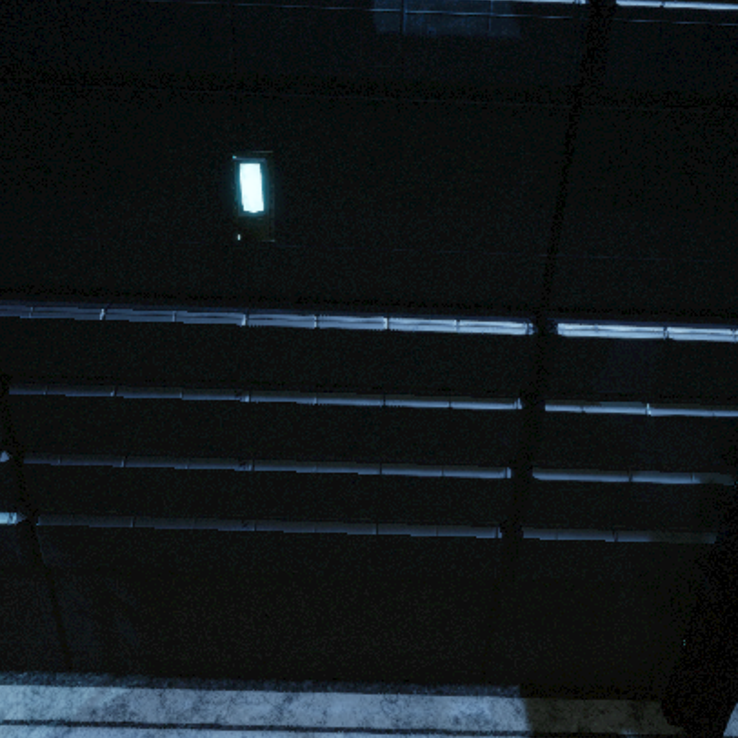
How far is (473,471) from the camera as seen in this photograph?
7.17 metres

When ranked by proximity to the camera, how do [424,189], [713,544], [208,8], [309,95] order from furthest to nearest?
[713,544] → [424,189] → [309,95] → [208,8]

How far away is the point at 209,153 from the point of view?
17.9 ft

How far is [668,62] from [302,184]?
3.54m

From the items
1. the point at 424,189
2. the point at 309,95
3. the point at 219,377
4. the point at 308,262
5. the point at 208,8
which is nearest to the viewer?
the point at 208,8

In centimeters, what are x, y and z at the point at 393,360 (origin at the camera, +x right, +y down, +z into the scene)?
(27, -12, 637)

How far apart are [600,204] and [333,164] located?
273 centimetres

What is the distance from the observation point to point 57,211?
575cm

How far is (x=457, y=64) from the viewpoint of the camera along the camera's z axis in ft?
16.0

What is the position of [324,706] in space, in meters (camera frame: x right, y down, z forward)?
(-0.63, 4.65, 8.98)

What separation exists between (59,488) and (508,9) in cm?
713

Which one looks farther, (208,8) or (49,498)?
(49,498)

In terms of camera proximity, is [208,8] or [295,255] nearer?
[208,8]

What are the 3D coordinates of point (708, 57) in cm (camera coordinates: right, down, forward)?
(303, -278, 483)

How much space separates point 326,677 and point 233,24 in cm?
870

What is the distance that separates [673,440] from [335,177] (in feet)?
16.0

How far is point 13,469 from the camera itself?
284 inches

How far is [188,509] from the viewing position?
291 inches

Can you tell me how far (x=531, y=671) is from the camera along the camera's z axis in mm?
9172

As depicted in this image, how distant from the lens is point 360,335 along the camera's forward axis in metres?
6.22

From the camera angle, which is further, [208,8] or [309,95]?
[309,95]

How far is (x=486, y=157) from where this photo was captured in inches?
216

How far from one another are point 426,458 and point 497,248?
9.00 feet
